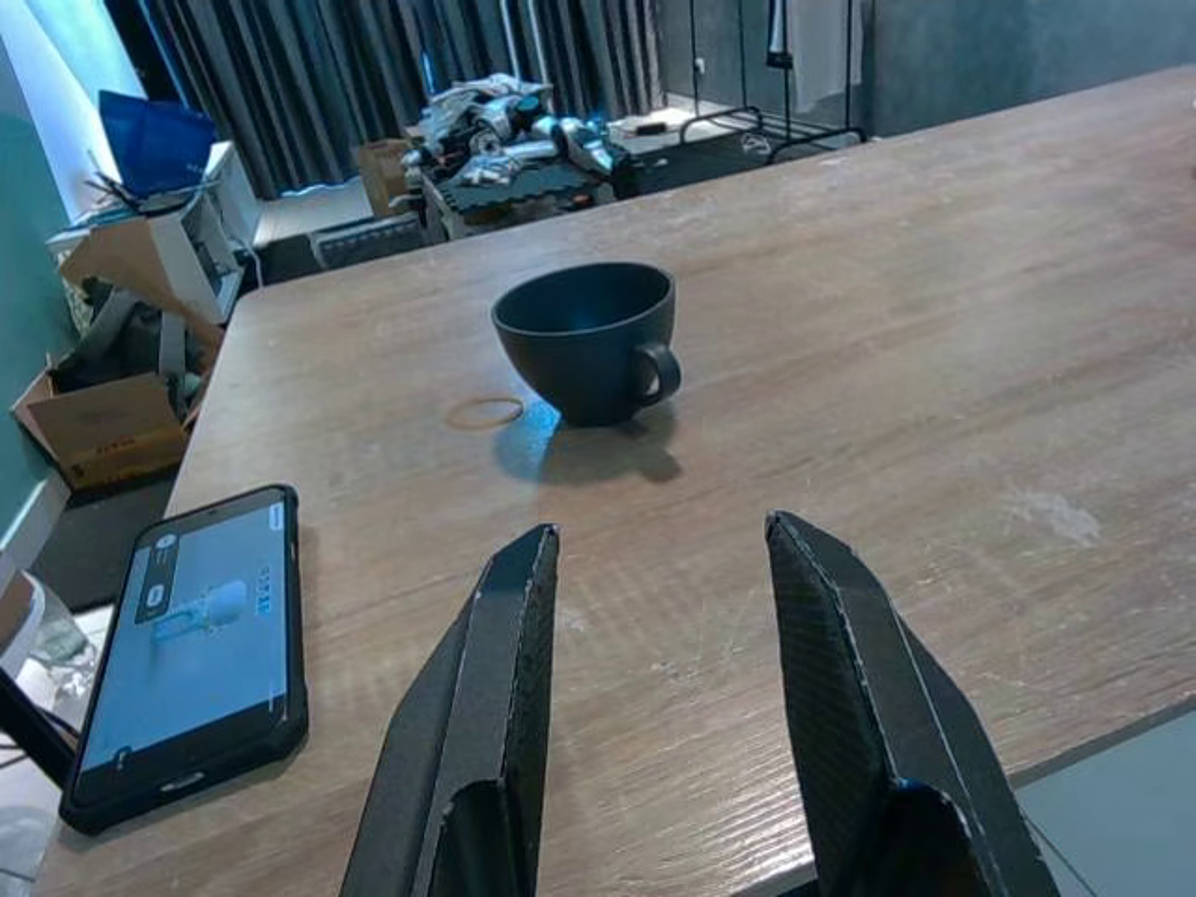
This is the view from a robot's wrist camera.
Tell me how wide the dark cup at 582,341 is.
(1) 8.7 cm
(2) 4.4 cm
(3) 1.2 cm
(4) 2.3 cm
(1) 8.7 cm
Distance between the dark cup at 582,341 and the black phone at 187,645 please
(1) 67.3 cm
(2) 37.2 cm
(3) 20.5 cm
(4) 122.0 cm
(3) 20.5 cm
